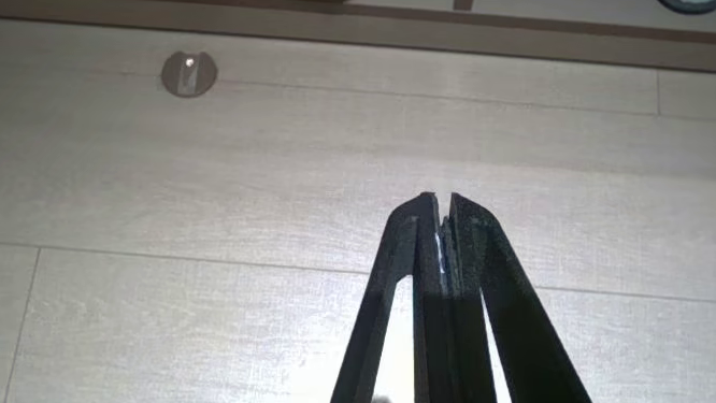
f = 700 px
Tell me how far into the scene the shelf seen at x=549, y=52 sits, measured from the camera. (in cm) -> 74.2 cm
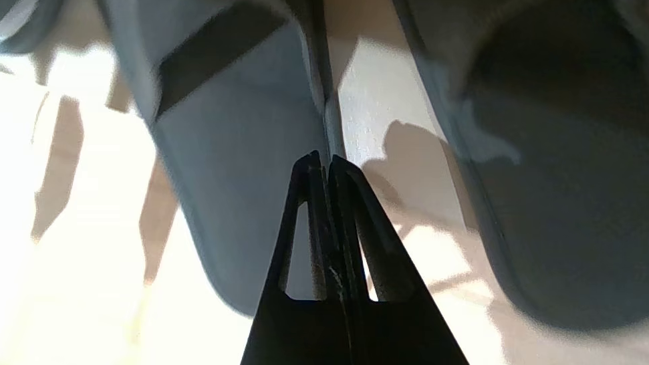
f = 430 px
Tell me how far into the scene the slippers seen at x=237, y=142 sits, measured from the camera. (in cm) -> 19.3 cm
